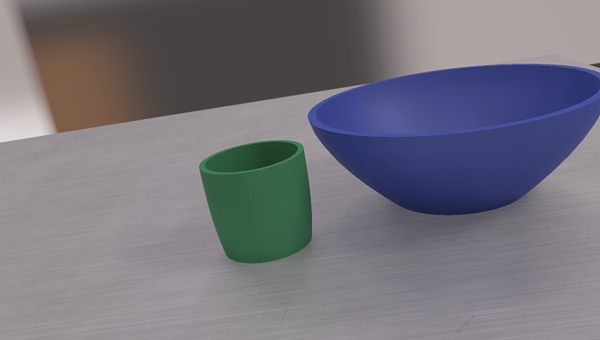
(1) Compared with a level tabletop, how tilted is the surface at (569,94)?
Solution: 64°
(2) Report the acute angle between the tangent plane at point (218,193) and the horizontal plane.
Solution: 89°
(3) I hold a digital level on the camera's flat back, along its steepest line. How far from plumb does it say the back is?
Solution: 18°
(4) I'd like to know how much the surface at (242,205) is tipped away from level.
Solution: 88°
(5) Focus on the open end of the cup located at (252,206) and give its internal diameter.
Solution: 4.6 cm
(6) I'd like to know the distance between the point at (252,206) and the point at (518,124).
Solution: 11.9 cm
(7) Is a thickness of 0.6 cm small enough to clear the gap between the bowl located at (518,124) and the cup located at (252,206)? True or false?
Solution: true
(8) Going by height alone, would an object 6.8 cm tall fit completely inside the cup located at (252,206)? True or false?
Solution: false
